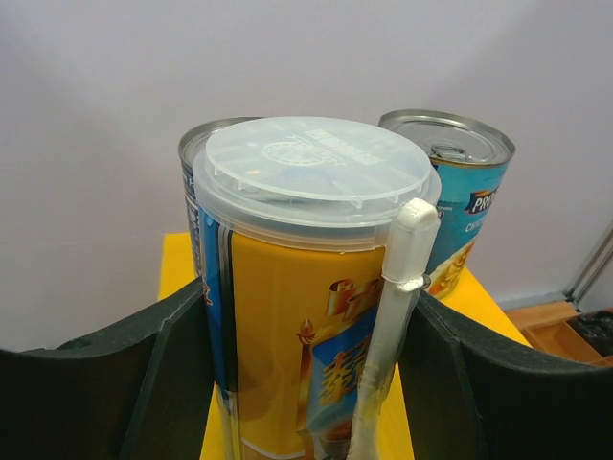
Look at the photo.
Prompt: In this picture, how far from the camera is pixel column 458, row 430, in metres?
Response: 0.077

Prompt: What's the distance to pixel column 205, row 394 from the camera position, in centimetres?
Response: 11.6

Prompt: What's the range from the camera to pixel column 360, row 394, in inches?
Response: 4.4

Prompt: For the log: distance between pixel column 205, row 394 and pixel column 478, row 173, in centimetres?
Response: 17.8

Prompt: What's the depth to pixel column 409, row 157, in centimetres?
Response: 10.3

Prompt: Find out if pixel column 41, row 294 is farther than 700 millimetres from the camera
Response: No

